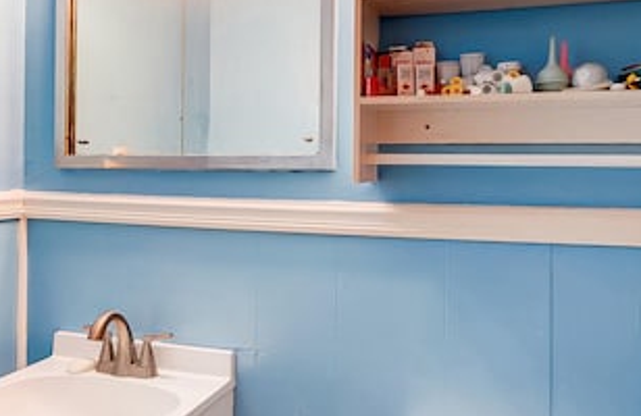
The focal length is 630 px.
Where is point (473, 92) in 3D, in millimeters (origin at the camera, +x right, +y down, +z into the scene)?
(284, -221, 1212)

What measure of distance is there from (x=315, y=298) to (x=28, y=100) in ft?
3.13

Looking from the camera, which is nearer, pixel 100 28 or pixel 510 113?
pixel 510 113

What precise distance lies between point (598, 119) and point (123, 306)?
118 cm

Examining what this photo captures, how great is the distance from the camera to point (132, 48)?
1.57 metres

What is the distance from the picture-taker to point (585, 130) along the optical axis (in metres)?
1.30

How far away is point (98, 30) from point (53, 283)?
0.69 metres

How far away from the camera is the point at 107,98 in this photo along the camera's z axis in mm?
1601

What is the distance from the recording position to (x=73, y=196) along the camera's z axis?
162cm

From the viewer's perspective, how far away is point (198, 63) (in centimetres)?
152

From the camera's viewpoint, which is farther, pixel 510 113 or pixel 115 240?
pixel 115 240

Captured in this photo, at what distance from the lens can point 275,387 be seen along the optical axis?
1512mm

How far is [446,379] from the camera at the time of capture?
1406mm

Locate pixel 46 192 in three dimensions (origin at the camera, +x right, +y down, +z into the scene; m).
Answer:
(-0.74, -0.04, 1.66)

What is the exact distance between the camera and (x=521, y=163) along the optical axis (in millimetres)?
1249

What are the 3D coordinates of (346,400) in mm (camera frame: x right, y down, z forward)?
(51, 425, 1468)

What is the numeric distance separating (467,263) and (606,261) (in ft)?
0.86

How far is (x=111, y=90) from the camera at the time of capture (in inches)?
62.9

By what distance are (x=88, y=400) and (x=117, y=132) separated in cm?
66

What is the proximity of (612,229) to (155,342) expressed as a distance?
104 cm
